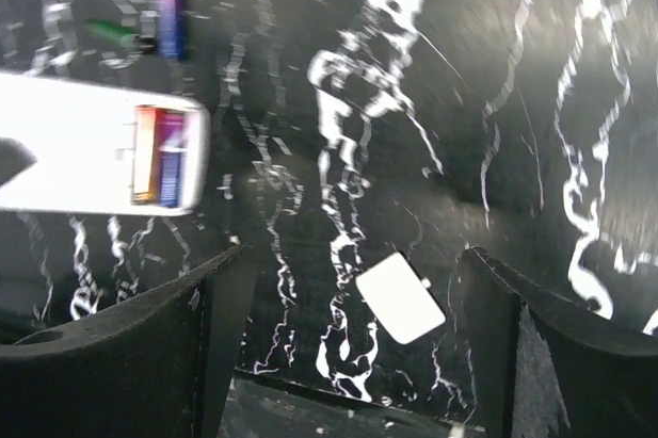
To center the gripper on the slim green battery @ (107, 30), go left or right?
Left for the slim green battery @ (107, 30).

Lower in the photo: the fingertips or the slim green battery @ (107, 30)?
The fingertips are lower in the photo.

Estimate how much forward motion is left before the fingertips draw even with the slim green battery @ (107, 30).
Still 18.3 centimeters.

